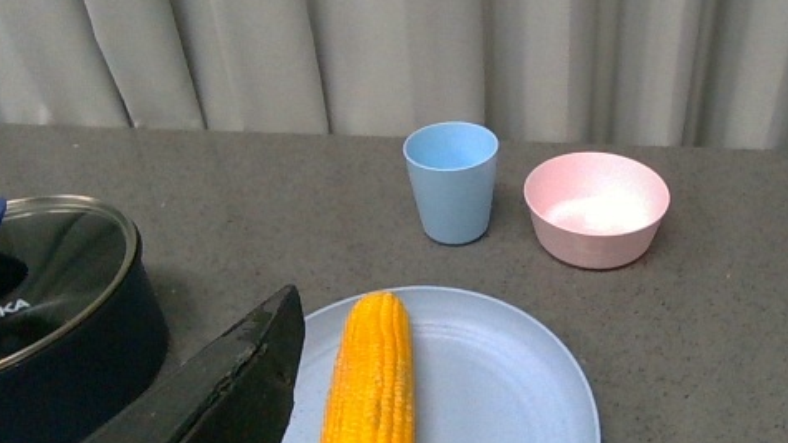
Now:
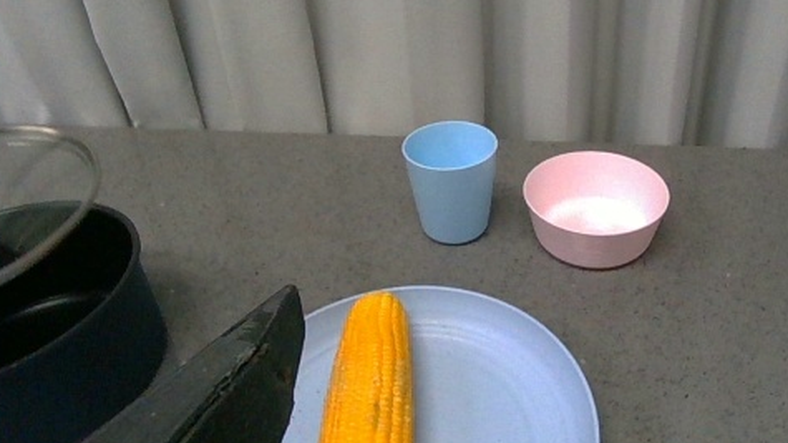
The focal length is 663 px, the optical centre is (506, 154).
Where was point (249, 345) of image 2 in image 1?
on the gripper
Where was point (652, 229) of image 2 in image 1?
[653, 230]
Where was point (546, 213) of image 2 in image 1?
[547, 213]
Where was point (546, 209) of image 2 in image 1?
[547, 210]
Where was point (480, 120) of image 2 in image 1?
[480, 121]
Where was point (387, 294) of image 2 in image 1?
[388, 294]
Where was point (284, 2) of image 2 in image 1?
[285, 3]
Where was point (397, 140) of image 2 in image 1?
[398, 140]
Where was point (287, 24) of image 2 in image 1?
[288, 24]
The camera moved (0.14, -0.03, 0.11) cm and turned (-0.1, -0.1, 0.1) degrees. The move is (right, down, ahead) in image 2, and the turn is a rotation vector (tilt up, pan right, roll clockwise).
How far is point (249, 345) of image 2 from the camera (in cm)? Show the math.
Match in image 1: it moves with the camera, so can't triangulate
Depth ≈ 8.3 cm
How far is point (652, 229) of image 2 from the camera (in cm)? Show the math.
Match in image 1: (653, 230)
Lens distortion: small
With the camera's turn undone = (653, 230) rotated by (0.1, 0.1, -0.1) degrees = (654, 229)
Parallax in x = 654 − 652 = 2 px, too small to triangulate
Depth ≈ 52.1 cm
